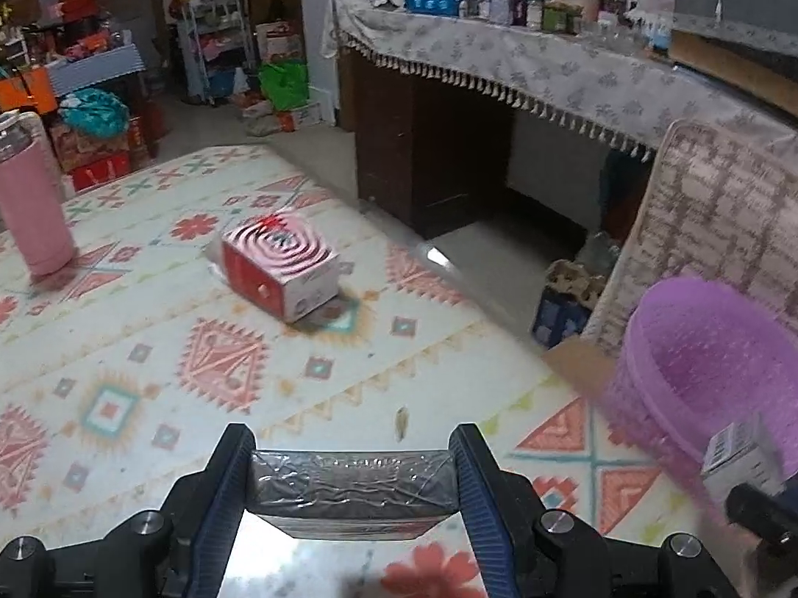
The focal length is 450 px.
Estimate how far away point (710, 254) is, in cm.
44.8
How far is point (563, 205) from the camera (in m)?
1.638
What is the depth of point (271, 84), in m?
2.716
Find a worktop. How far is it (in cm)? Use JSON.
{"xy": [99, 416], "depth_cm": 28.3}
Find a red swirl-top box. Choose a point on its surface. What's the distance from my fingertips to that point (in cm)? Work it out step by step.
Where the fingertips would meet: pixel (352, 434), depth ~ 13.1 cm
Red swirl-top box: pixel (279, 266), depth ~ 32.4 cm
Ahead = object depth - fingertip depth = 32.4 - 13.1 = 19.3 cm
Right of the fingertips ~ -5.3 cm
Down from the fingertips ~ -7.2 cm
Total distance = sqrt(ahead**2 + right**2 + down**2) = sqrt(19.3**2 + (-5.3)**2 + (-7.2)**2) = 21.3 cm
